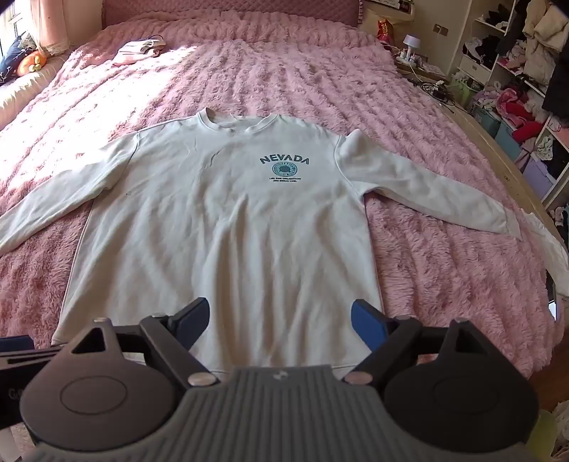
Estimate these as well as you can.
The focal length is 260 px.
real distance the pink fleece blanket @ (444, 256) to the small folded pink cloth @ (139, 49): 1600 millimetres.
real distance the point at (187, 40) to the white sweatshirt @ (228, 228): 1526 millimetres.
real distance the point at (174, 147) to the point at (313, 335): 473 millimetres.
